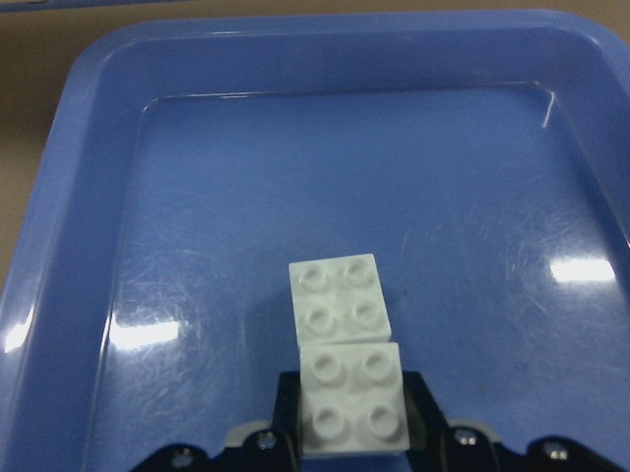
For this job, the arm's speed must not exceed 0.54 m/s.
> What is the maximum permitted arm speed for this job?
The maximum permitted arm speed is 0.54 m/s.
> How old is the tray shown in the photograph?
Its age cannot be determined from the photograph.
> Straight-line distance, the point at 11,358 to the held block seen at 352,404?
Estimated: 11cm.
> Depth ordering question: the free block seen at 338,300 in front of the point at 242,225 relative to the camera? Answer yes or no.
yes
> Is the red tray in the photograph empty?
The tray is blue, and not empty.
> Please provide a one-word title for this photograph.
Bricks
